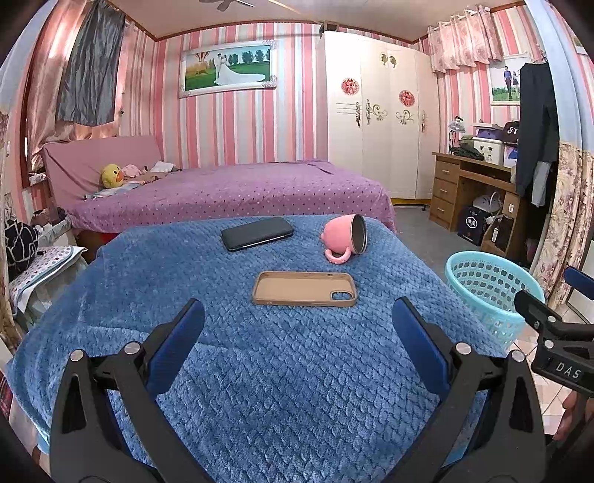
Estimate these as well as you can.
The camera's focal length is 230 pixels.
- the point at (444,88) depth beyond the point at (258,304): 176.8 cm
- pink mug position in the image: (345,238)
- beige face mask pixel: no beige face mask visible
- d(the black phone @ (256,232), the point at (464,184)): 209.4 cm
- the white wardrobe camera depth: 223.9 cm
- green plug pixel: not in view
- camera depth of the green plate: not in the image
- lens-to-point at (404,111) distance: 225.2 cm
